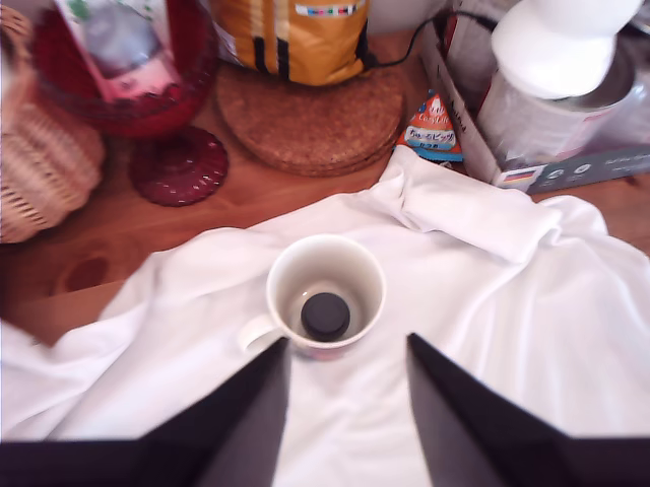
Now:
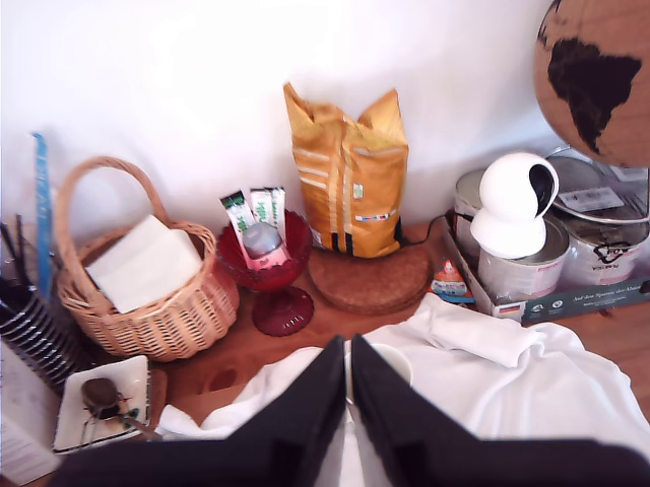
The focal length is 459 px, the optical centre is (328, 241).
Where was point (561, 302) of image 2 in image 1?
[587, 167]
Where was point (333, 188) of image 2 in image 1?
out of view
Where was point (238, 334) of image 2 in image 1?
[107, 202]
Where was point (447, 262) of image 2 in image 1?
[435, 98]
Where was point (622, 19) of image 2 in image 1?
out of view
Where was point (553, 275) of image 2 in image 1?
[595, 128]
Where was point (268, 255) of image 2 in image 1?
[136, 72]
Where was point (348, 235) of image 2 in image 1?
[283, 44]
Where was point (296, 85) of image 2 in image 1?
out of view
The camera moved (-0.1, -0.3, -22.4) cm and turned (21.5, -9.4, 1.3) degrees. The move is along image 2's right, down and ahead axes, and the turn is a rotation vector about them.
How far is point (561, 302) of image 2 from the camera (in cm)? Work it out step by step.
In image 1: (587, 167)
Lens distortion: small
With the camera's turn undone = (587, 167) rotated by (-21.5, 9.4, -1.3) degrees = (701, 336)
Parallax in x = 701 - 561 = 140 px
Pixels from centre = 701 - 328 = 373 px
Depth = (focal length * move right - pixels from centre * move ahead) / parallax = (459 * (-0.1) - 373 * (-22.4)) / 140 = (-45.9 - (-8355.2)) / 140 = 8309.3 / 140 = 59.4 cm
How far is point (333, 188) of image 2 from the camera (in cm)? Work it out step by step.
In image 1: out of view, so can't triangulate
Depth ≈ 60.2 cm
